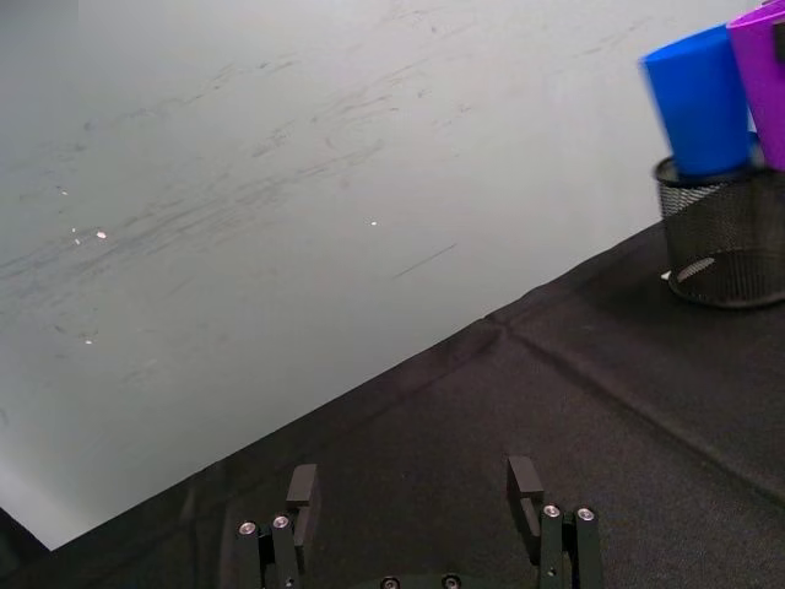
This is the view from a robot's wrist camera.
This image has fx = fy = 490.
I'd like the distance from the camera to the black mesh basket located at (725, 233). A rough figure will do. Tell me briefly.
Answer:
Roughly 12 in.
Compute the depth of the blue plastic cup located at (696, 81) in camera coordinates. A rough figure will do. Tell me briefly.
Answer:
11 in or so.
